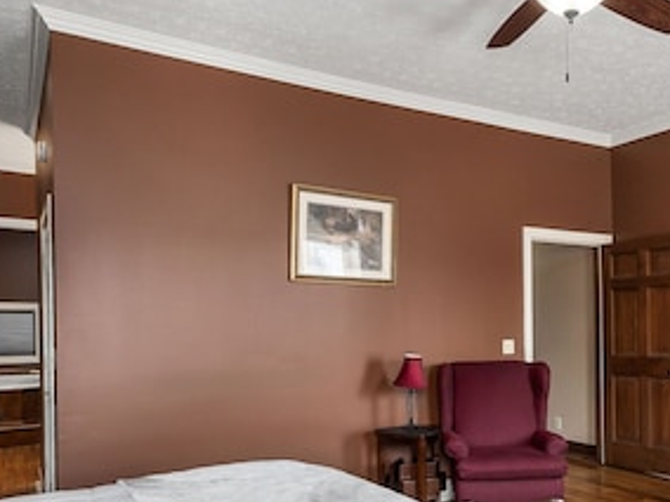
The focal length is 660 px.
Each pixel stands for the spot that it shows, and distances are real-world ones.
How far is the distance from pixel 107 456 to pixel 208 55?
7.54 ft

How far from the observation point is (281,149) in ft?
14.1

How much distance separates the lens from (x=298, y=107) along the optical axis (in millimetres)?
4388

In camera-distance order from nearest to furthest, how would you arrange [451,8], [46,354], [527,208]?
[451,8], [46,354], [527,208]

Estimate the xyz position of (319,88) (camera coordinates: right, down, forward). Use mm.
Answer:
(-55, -1012, 4443)

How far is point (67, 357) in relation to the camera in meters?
3.66

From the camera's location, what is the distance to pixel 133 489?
2326mm

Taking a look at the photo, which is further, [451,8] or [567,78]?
[567,78]

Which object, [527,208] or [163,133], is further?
[527,208]

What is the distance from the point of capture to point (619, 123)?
515cm

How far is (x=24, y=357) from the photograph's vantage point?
7979mm

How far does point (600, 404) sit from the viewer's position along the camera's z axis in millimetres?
5282

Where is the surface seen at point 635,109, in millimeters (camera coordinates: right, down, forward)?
(2265, -1062, 4791)

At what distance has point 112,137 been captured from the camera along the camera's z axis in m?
3.89

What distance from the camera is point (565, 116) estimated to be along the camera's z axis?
16.5 feet

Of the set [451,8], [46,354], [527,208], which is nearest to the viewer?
[451,8]

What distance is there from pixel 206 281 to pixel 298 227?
650mm

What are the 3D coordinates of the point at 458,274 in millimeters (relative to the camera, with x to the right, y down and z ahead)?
(916, 178, 4736)

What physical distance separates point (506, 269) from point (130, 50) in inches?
110

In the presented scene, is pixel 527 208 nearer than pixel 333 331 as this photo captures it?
No

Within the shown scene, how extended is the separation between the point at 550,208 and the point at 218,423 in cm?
301

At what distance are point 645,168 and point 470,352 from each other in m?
2.14

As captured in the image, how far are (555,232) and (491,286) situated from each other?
31.5 inches
